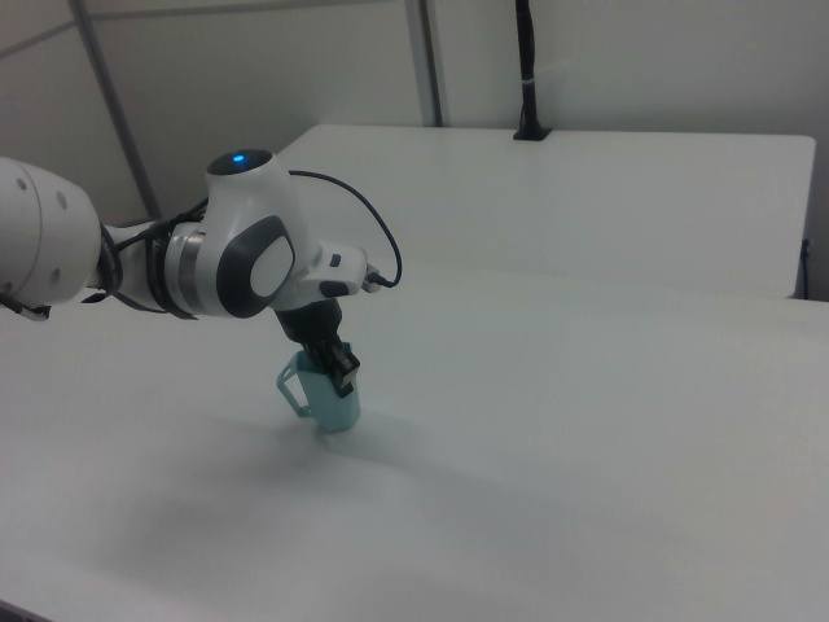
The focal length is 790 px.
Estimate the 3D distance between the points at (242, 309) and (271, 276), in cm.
4.3
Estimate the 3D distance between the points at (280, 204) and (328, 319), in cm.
16.8
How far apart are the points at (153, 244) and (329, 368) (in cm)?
28.6
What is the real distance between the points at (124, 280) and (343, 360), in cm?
27.2
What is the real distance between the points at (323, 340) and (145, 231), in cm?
24.0
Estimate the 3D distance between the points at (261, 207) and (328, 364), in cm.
25.8
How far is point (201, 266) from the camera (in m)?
0.753
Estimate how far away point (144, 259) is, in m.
0.785
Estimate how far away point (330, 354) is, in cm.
94.2
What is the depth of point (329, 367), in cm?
98.1
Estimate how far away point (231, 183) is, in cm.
77.9
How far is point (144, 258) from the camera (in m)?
0.785
